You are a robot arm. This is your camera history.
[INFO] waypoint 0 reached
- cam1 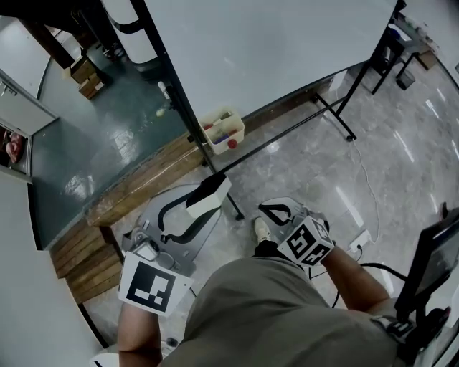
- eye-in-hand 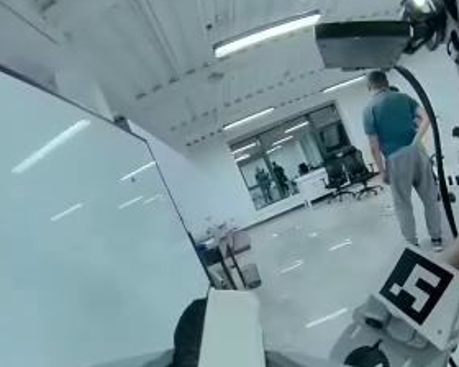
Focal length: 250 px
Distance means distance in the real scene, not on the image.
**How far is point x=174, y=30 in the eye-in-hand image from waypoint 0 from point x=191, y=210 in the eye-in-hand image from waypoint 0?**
329 cm

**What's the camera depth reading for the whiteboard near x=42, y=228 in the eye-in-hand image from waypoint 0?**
37 cm

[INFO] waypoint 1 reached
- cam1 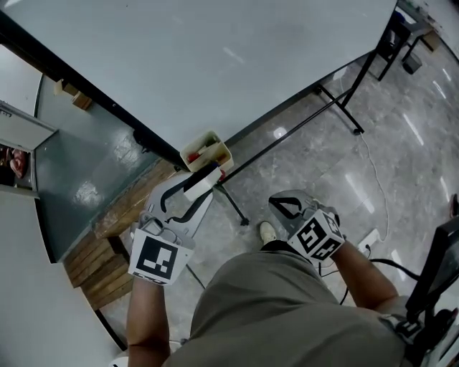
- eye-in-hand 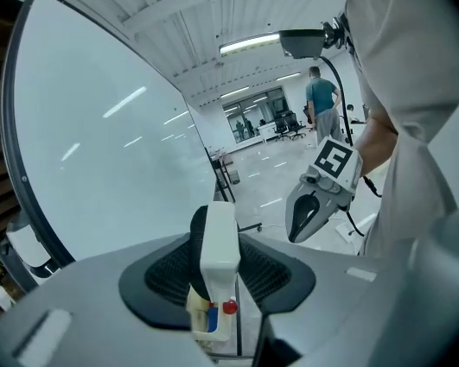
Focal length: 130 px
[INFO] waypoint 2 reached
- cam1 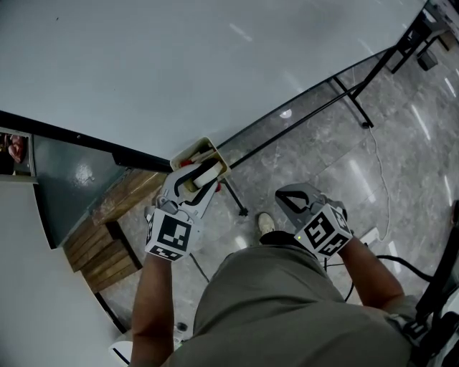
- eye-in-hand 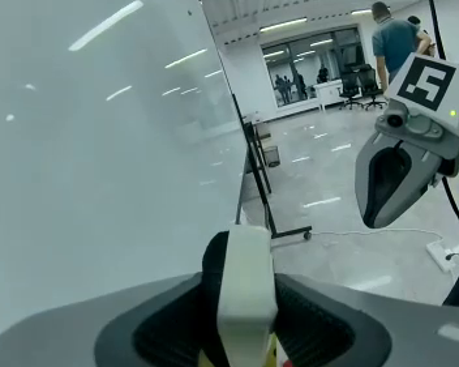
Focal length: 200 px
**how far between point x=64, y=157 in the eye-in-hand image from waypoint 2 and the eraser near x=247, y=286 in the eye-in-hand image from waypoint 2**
14 cm

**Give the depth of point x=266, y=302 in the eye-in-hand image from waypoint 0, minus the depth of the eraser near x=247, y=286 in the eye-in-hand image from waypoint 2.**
238 cm

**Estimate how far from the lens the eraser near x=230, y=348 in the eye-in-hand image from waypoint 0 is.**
7 cm

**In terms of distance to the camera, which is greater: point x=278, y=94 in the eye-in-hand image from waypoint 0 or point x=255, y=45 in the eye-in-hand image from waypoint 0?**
Point x=278, y=94 in the eye-in-hand image from waypoint 0

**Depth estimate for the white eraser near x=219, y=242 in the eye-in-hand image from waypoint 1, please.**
8 cm

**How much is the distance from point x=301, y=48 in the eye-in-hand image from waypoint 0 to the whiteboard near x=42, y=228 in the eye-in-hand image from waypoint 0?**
413 cm

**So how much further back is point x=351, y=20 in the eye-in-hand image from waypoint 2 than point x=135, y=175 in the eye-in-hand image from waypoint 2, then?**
329 cm

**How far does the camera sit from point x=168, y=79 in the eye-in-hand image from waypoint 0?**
310 cm

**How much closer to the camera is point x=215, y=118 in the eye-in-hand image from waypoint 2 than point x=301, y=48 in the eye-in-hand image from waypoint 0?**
301 cm

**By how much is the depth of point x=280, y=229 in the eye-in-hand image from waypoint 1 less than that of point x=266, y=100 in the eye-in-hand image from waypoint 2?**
304 cm

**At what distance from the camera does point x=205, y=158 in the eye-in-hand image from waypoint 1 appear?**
108 cm

